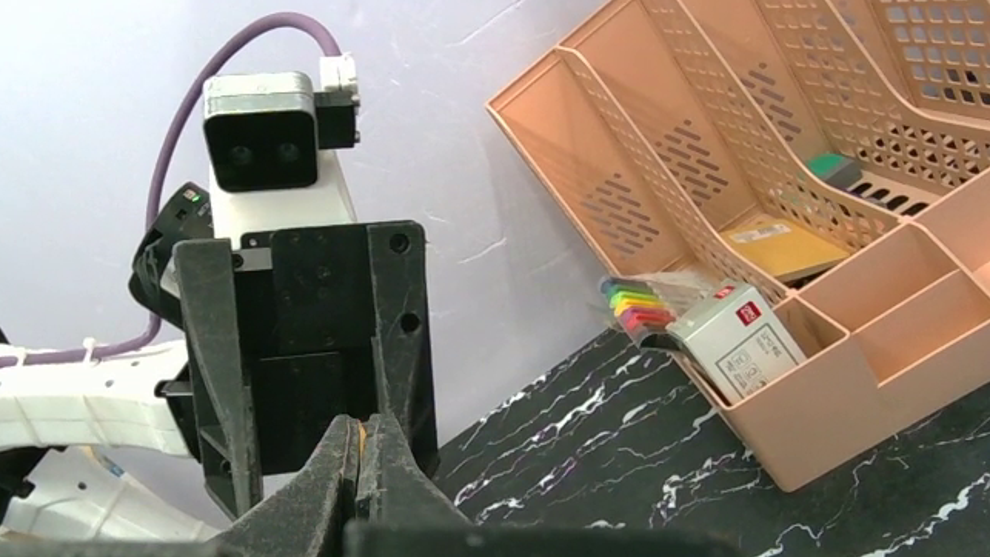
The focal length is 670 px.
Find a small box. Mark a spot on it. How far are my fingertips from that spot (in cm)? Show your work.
Where the fingertips would meet: at (364, 430), depth ≈ 14.9 cm
Small box: at (736, 340), depth ≈ 42.4 cm
Ahead = object depth - fingertip depth = 42.4 - 14.9 = 27.5 cm
Right of the fingertips ≈ 22.3 cm
Down from the fingertips ≈ -2.4 cm
Straight-line distance = √(ahead² + right² + down²) = √(27.5² + 22.3² + (-2.4)²) = 35.5 cm
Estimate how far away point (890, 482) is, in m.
0.407
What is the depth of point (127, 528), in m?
0.515
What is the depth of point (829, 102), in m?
0.603
